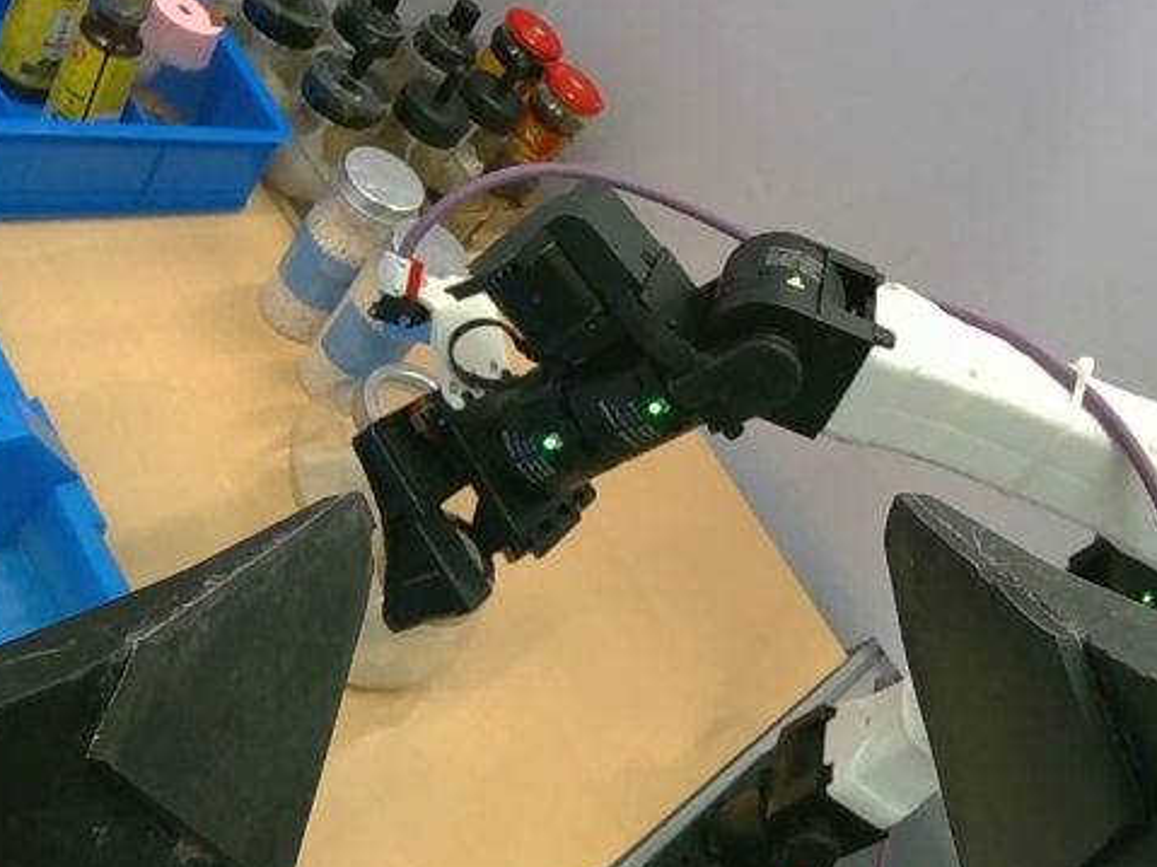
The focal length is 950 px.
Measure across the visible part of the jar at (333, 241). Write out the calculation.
Real size ≈ 4.8 cm
Endpoints: (305, 223), (363, 261)
Size in the image = √((363 − 305)² + (261 − 223)²) = 69 px
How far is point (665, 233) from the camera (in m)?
0.95
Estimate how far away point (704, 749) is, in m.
0.71
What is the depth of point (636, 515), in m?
0.81
